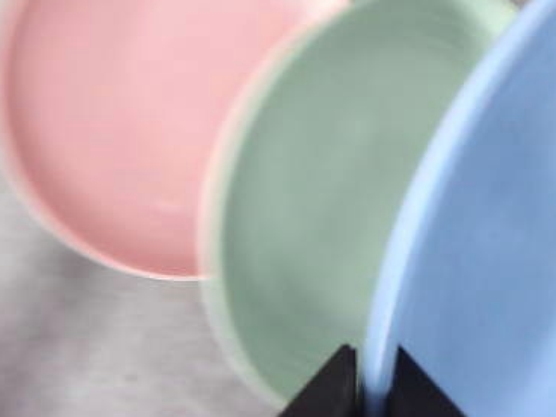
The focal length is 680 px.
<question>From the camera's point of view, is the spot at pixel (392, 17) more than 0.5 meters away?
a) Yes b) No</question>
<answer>b) No</answer>
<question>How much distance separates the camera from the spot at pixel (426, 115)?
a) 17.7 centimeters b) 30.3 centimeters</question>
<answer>b) 30.3 centimeters</answer>
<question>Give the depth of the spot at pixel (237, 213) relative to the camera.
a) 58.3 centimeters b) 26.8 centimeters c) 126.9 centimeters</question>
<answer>b) 26.8 centimeters</answer>
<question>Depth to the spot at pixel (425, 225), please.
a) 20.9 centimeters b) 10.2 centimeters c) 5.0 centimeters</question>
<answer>b) 10.2 centimeters</answer>
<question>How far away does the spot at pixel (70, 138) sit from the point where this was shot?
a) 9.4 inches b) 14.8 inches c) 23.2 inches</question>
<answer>b) 14.8 inches</answer>
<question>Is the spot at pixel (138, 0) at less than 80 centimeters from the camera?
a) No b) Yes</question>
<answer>b) Yes</answer>
